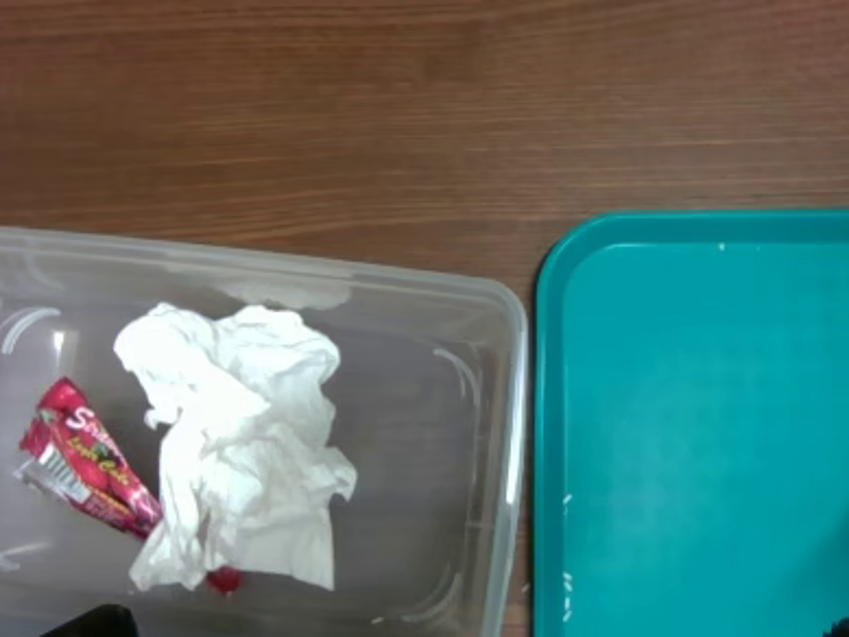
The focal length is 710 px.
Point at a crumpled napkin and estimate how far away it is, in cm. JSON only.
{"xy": [230, 446], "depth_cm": 32.6}
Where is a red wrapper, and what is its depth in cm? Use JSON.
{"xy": [90, 457], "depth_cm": 35.2}
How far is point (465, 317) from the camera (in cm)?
33.0
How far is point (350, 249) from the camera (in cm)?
40.5
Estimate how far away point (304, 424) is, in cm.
36.5
